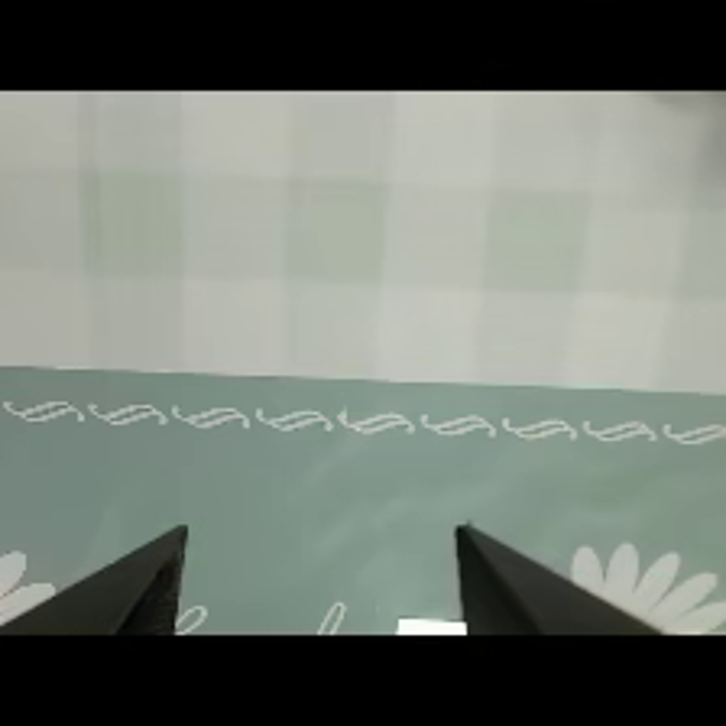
Taking depth into account, the spot at pixel x=153, y=202 and the spot at pixel x=471, y=179 are 12.4 centimetres apart.
Looking through the camera, the spot at pixel x=153, y=202 is about 28.9 centimetres away.
From the lens, the spot at pixel x=484, y=273 is about 30.1 centimetres away.
The spot at pixel x=468, y=384 sits 31.5 centimetres from the camera.
From the lens, the spot at pixel x=555, y=384 is about 31.5 centimetres away.
By my estimate, the spot at pixel x=215, y=111 is 27.9 centimetres from the camera.
The spot at pixel x=471, y=179 sits 28.9 centimetres from the camera.
The spot at pixel x=82, y=529 has a depth from the camera of 33.6 centimetres.
